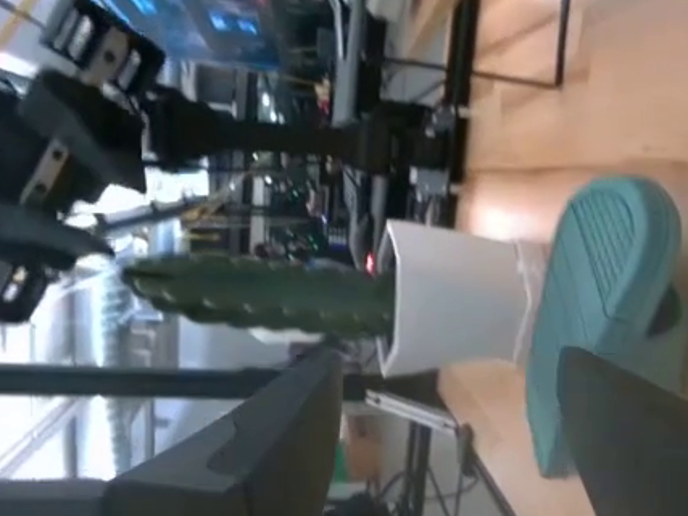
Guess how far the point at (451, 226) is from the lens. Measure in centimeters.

78.4 centimeters

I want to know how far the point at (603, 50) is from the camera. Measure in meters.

0.388 meters

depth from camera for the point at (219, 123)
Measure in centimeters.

66.1 centimeters

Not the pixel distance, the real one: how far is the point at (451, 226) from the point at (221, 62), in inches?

35.9 inches

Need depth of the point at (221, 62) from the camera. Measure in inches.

55.6 inches

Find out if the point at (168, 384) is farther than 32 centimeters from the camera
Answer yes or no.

yes

